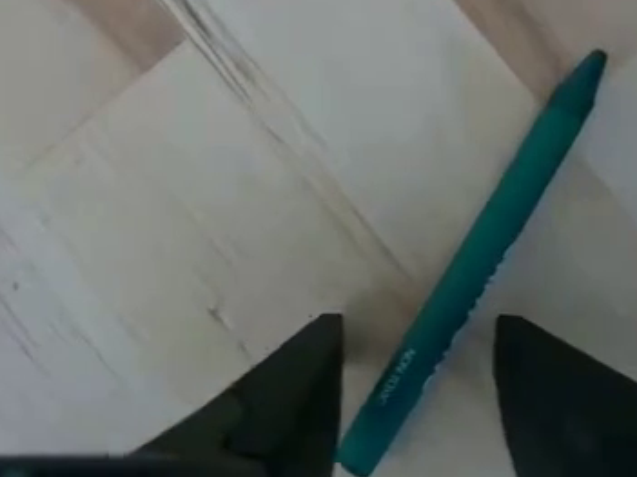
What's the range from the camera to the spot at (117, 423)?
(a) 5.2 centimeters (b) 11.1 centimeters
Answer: (b) 11.1 centimeters
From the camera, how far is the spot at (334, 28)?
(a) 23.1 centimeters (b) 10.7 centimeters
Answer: (b) 10.7 centimeters
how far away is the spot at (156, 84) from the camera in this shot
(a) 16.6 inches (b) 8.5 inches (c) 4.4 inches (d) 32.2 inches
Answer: (c) 4.4 inches
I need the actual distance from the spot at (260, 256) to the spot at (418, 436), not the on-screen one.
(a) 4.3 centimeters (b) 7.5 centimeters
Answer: (a) 4.3 centimeters
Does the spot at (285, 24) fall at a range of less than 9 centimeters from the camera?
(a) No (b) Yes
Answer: (a) No
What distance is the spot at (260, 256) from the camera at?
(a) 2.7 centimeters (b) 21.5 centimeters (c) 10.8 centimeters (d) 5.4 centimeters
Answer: (c) 10.8 centimeters
